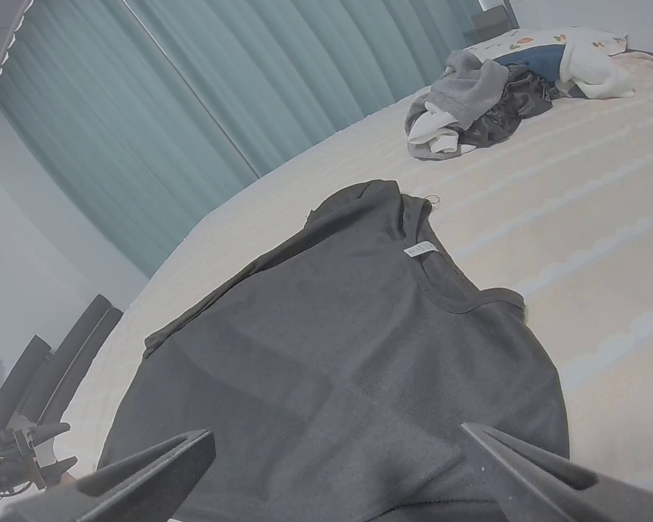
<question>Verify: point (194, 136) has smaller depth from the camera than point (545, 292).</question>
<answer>no</answer>
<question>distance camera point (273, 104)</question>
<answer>approx. 1505 millimeters</answer>
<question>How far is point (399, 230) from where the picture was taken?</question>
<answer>approx. 312 millimeters</answer>
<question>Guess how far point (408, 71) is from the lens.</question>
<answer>approx. 1335 millimeters</answer>
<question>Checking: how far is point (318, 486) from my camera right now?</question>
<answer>approx. 135 millimeters</answer>
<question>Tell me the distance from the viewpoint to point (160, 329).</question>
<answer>approx. 513 millimeters</answer>
